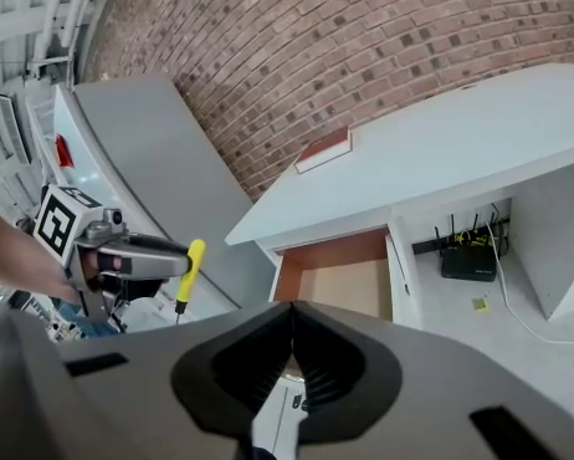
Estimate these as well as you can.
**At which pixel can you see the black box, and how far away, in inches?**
(467,261), 26.5 inches

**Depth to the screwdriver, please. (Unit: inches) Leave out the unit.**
8.4

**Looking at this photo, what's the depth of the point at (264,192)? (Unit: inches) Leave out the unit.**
42.5

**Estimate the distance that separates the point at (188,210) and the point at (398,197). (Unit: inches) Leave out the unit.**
30.0

